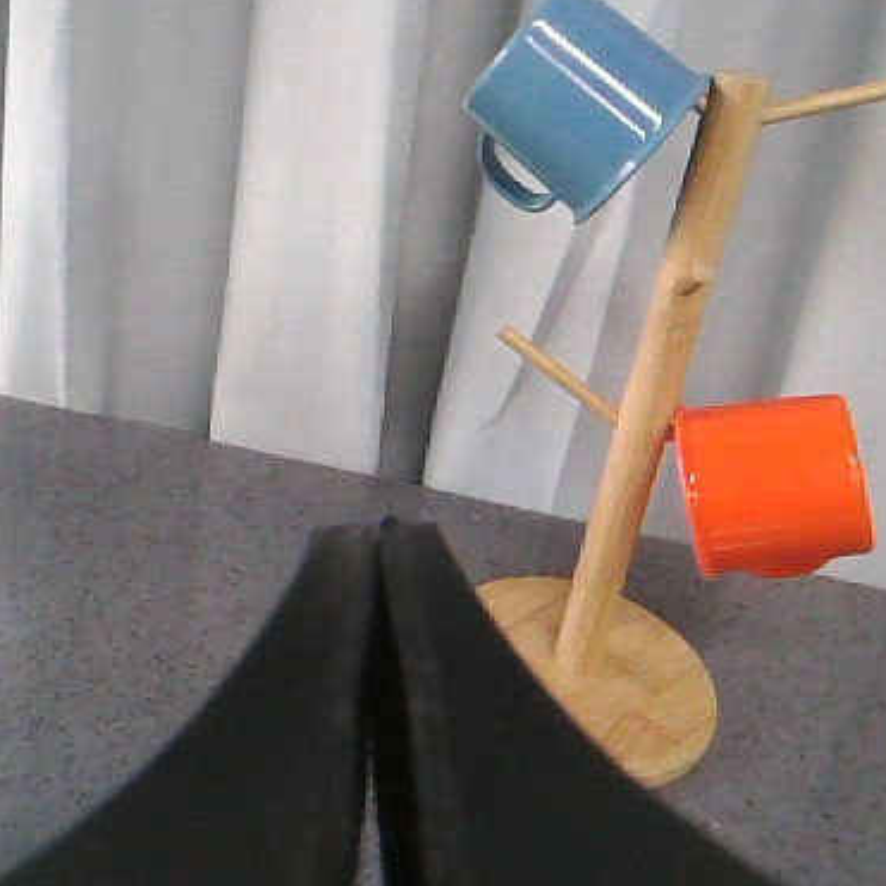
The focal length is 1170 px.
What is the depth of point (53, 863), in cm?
6.0
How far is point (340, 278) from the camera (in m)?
0.648
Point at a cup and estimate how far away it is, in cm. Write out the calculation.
Position in the image: (583, 91)
Edge pixels: (500, 50), (640, 166)
Span in the image = √((640 - 500)² + (166 - 50)²) = 182 px
Real span ≈ 6.7 cm
Depth = focal length · real span / span in the image = 1170 · 6.7 / 182 = 43.1 cm
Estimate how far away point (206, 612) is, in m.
0.566
